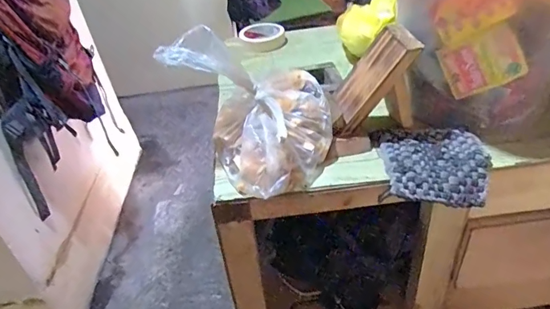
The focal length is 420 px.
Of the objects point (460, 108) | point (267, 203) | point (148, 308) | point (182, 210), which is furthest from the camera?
point (182, 210)

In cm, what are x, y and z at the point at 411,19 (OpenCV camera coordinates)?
(18.4, -18.3, 57.0)

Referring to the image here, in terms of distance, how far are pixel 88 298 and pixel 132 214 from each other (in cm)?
41.1

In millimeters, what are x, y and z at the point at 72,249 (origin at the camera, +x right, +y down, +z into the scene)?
(-762, 358, 1589)

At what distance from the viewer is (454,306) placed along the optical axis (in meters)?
0.717

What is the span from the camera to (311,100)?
57.7 centimetres

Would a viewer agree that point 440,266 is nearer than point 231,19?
Yes

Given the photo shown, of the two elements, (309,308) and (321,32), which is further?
(321,32)

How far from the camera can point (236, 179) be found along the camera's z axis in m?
0.539

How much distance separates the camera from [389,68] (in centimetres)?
54.4

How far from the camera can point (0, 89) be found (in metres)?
1.238

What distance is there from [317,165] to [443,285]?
0.304 metres

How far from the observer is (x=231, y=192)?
1.756 ft

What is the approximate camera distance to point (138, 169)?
89.20 inches

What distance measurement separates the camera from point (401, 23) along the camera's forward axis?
23.21 inches

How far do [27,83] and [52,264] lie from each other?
0.648 meters

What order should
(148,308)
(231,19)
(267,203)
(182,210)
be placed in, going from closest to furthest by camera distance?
(267,203) < (148,308) < (182,210) < (231,19)

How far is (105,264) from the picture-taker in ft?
5.991

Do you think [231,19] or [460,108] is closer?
[460,108]

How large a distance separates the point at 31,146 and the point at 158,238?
2.326 ft

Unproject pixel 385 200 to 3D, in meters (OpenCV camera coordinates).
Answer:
(0.144, 0.060, 0.546)

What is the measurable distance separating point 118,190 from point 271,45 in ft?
4.776

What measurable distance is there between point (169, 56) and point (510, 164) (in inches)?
17.78
